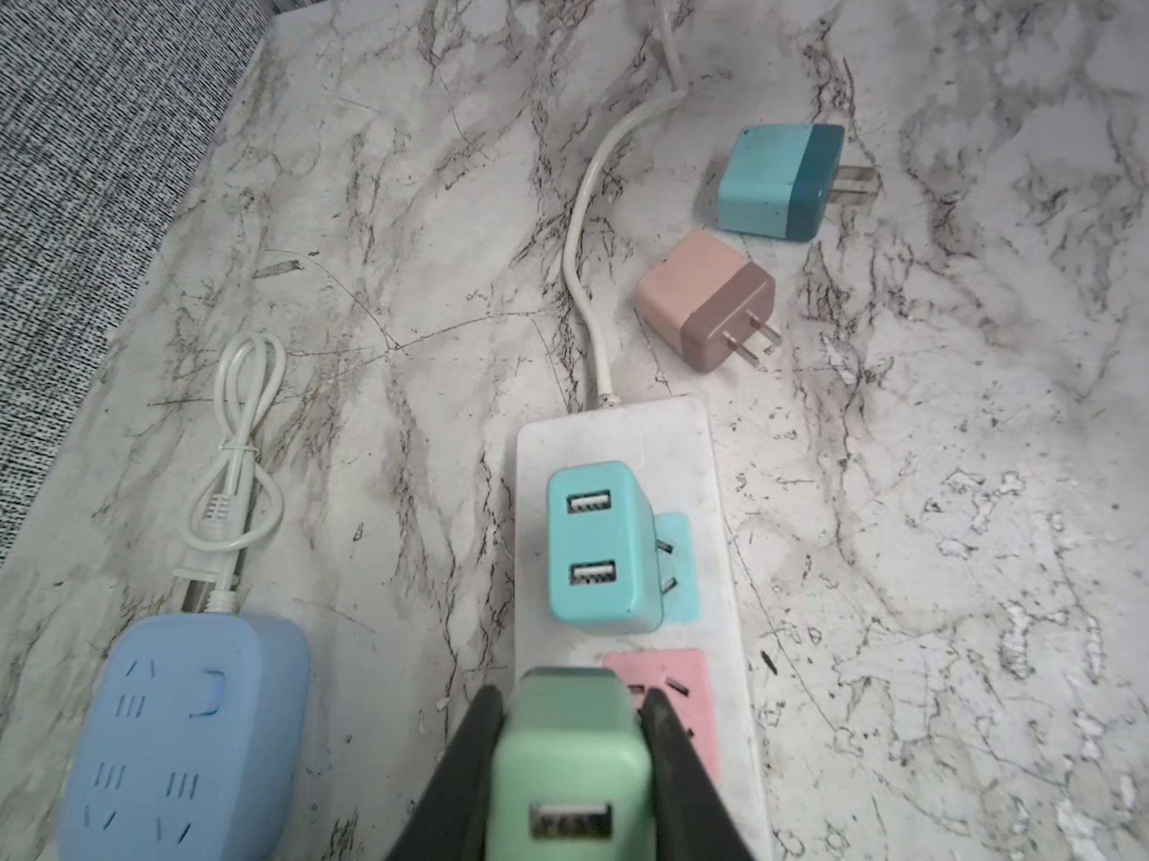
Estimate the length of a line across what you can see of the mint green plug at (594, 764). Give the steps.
Actual size ≈ 2.3 cm
Opposite edges: (492, 764), (650, 764)
Size in pixels = 650 - 492 = 158 px
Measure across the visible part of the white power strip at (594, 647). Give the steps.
Actual size ≈ 7.3 cm
Opposite edges: (515, 660), (739, 625)
Size in pixels = sqrt((739 - 515)^2 + (660 - 625)^2) = 227 px
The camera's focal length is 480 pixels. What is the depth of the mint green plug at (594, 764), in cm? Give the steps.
Depth = focal length * actual size / size in pixels = 480 * 2.3 / 158 = 7.0 cm
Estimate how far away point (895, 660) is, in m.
0.16
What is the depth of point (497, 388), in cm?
23.7
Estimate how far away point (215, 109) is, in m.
0.41
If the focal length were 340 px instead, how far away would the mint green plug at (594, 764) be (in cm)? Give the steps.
Depth = focal length * actual size / size in pixels = 340 * 2.3 / 158 = 4.9 cm
